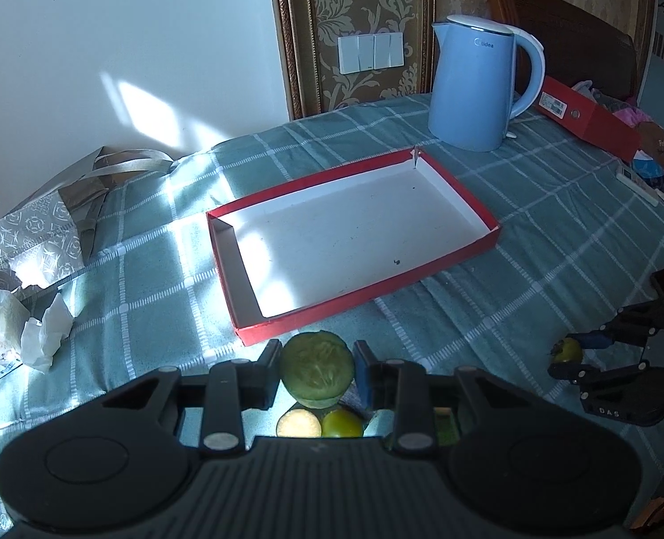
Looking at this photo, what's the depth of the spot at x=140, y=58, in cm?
Its depth is about 48.3 cm.
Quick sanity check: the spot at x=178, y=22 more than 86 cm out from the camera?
Nope
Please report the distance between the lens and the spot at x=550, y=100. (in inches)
Close to 23.1 in.
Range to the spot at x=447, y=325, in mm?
316 mm or so.
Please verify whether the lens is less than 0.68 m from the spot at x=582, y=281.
Yep
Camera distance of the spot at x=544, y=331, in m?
Roughly 0.303 m.
